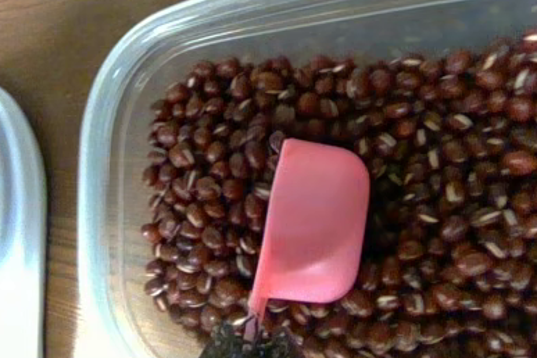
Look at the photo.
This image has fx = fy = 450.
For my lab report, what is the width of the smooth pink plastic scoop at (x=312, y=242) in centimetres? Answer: Approx. 2.6 centimeters.
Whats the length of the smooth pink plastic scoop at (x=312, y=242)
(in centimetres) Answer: Approx. 4.1 centimeters.
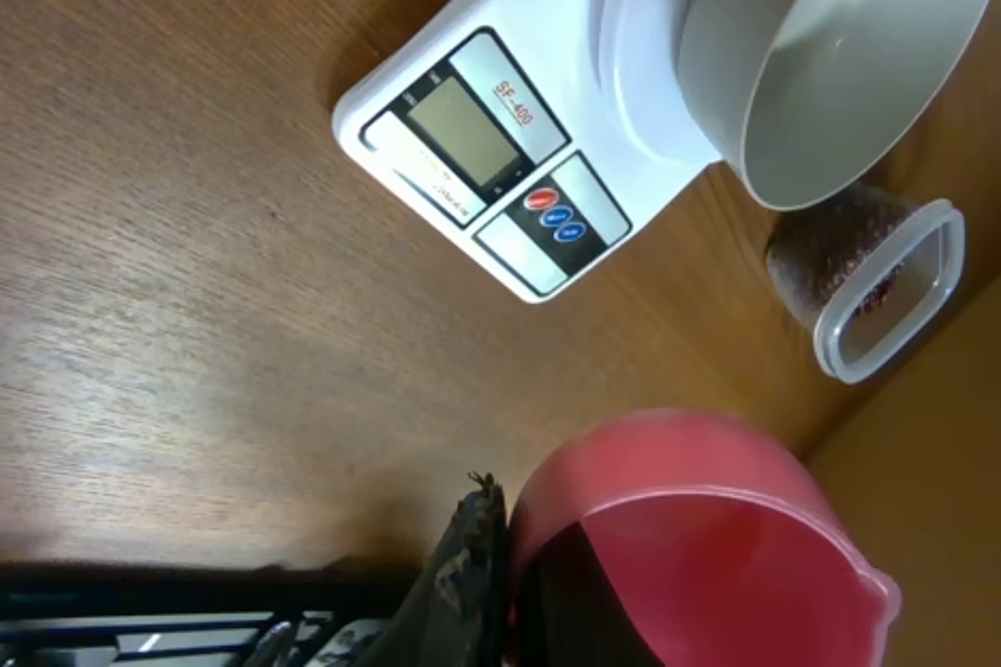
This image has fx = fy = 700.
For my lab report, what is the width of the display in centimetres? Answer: Approx. 2.0 centimeters.
